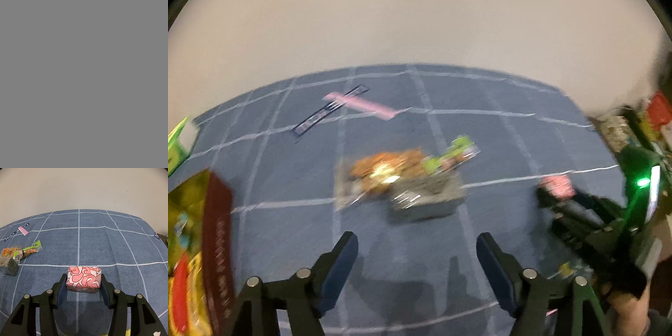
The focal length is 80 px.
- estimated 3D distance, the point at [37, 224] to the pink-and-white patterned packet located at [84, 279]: 0.270 m
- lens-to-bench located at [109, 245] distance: 0.176 m
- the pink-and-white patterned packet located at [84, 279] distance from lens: 0.102 m
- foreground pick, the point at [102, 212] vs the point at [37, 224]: the point at [37, 224]
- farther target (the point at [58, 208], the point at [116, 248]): the point at [58, 208]
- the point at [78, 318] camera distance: 0.082 m
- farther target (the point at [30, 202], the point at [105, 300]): the point at [30, 202]
